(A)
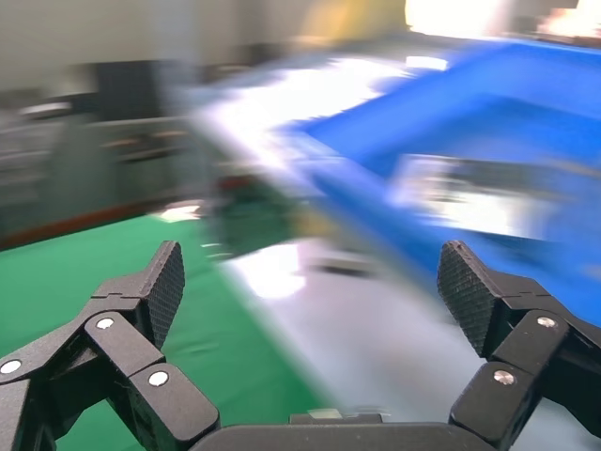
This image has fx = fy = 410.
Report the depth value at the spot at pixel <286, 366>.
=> about 51.3 centimetres
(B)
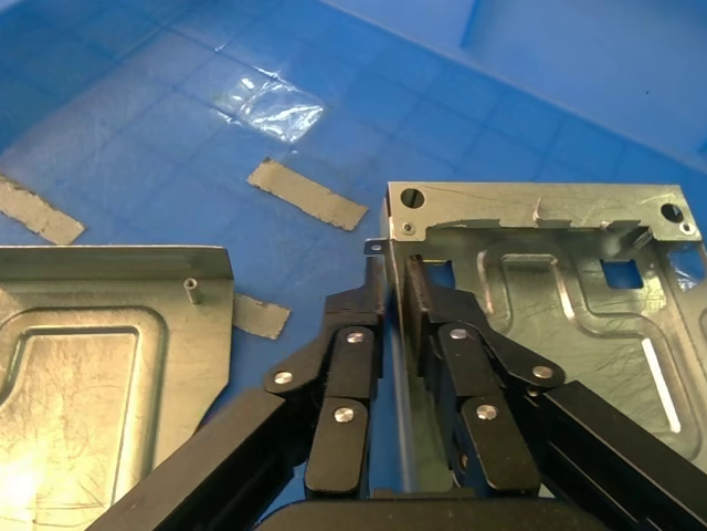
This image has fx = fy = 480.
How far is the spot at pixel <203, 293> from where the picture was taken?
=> about 20.4 centimetres
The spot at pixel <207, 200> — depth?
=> about 23.7 centimetres
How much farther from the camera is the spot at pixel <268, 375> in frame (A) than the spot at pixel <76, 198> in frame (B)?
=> 27.2 centimetres
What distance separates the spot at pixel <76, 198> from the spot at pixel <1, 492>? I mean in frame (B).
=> about 12.6 centimetres
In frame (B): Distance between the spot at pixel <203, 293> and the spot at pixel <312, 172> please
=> about 8.8 centimetres
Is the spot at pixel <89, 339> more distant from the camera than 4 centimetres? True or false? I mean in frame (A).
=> true
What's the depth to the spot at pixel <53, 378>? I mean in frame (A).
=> about 8.7 centimetres
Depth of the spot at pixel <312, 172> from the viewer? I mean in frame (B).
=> about 25.3 centimetres
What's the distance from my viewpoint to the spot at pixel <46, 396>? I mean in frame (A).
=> about 8.6 centimetres
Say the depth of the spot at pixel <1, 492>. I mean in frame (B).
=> about 16.3 centimetres
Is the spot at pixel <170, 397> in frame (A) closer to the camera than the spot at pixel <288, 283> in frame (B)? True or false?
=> true
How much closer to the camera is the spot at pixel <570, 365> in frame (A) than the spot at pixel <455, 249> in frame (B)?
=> 7.5 centimetres
